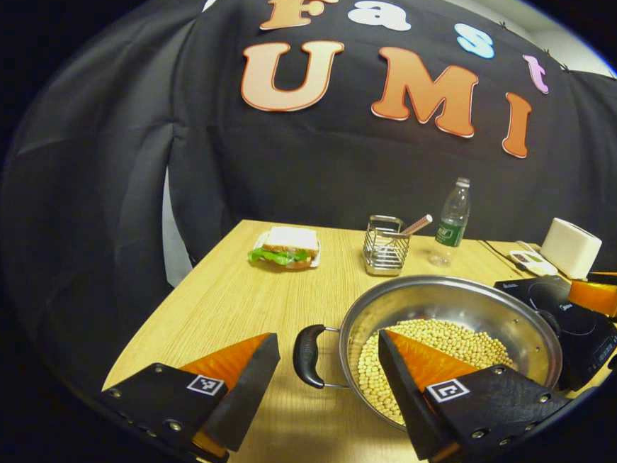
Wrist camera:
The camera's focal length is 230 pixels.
Compute the depth of the steel pot located at (445, 297) in camera coordinates. (Unit: cm) Reply in plain English. About 26.4 cm.
I'm wondering how far pixel (385, 214) is from the steel pot located at (445, 297). (Unit: cm) Reply in plain English. Estimated: 49.3 cm.
Pixel (287, 219) farther than pixel (278, 275) by in cm? Reply in plain English. Pixel (287, 219) is 36.7 cm farther back.
Say which is more distant from the camera: pixel (347, 215) or pixel (431, 282). Reply in plain English. It's pixel (347, 215).
How long would a straight line from pixel (347, 215) to pixel (278, 275) be in cm? Reply in plain English. That's roughly 41.5 cm.
From the camera, how far is pixel (423, 111) in cm? Reply in plain English. 55.0 cm, roughly.
